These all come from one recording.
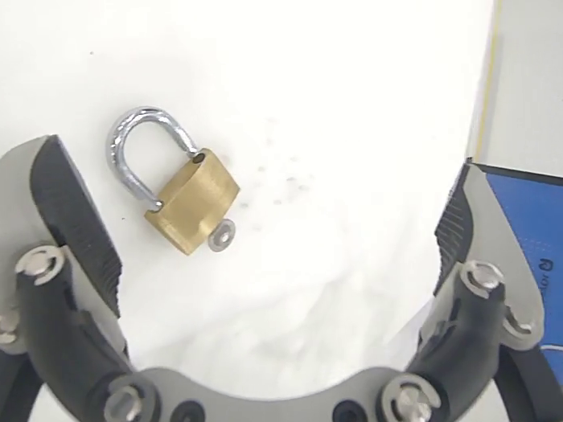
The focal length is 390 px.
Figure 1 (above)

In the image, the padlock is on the left.
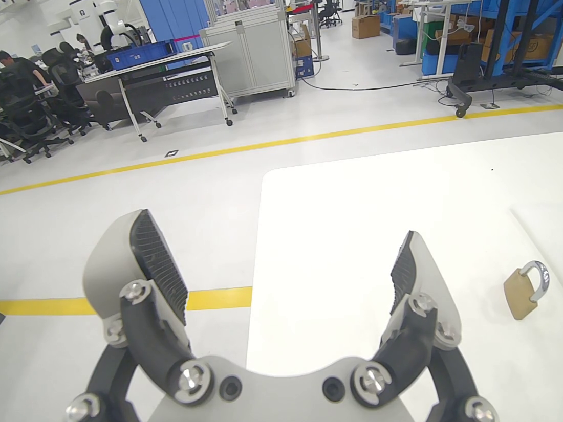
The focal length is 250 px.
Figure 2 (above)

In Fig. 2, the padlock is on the right.
